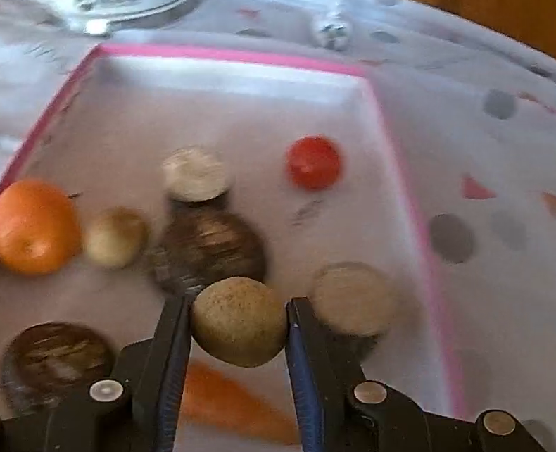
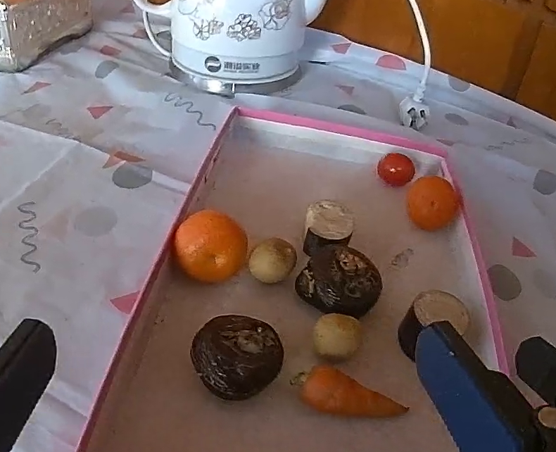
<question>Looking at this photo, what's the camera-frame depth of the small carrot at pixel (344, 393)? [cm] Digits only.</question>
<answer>18.8</answer>
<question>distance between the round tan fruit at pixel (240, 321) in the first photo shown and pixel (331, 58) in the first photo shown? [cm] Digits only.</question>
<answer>24.6</answer>
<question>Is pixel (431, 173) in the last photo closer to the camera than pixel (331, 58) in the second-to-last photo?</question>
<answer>no</answer>
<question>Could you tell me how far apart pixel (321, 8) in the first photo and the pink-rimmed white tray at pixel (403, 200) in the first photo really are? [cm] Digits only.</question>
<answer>30.4</answer>
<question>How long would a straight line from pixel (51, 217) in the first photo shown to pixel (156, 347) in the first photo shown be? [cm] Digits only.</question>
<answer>9.3</answer>
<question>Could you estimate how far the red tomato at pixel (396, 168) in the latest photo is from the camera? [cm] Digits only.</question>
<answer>33.7</answer>
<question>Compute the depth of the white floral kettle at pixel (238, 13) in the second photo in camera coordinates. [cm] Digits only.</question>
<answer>37.8</answer>
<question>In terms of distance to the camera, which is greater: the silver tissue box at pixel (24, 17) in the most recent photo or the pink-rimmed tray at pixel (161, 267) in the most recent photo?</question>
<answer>silver tissue box</answer>
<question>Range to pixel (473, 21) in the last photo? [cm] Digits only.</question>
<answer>46.4</answer>
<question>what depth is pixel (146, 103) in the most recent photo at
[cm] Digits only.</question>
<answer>39.1</answer>
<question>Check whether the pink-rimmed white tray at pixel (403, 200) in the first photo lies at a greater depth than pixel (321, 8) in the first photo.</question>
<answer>no</answer>
